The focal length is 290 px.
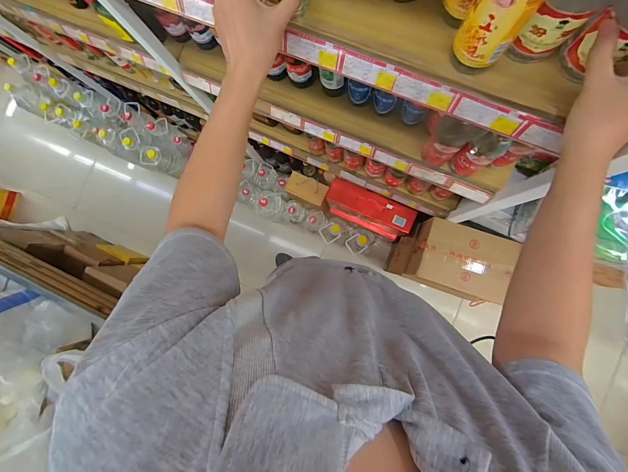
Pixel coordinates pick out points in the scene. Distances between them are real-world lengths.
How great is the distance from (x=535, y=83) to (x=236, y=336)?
0.474m

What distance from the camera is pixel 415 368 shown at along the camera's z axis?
292mm

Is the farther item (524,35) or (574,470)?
(524,35)

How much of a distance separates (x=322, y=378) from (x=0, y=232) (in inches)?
70.38

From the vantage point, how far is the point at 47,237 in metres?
1.445

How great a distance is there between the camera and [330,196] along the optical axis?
45.55 inches

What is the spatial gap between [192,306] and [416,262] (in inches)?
35.56

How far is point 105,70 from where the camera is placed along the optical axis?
45.93 inches

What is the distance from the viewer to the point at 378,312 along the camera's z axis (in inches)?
16.77

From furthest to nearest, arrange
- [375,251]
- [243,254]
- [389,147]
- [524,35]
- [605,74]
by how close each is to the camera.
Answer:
[243,254], [375,251], [389,147], [524,35], [605,74]

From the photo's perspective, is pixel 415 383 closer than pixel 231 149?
Yes

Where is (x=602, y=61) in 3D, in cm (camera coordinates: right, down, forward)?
(30.8, -18.6, 30.5)

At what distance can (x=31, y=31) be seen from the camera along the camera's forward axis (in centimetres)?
117.2

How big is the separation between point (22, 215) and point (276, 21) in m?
2.517

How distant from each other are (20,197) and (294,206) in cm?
196.0

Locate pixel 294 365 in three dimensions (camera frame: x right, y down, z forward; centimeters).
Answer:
(-1.5, 10.5, 23.0)

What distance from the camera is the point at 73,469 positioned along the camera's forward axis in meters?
0.150

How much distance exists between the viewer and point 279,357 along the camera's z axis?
229 mm

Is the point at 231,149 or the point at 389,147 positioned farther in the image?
the point at 389,147

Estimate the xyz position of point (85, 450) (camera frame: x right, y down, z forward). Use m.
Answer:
(-0.123, 0.115, 0.153)

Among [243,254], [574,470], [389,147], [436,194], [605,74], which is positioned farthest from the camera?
[243,254]

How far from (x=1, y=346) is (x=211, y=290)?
93.9 cm

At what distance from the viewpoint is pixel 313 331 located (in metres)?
0.285
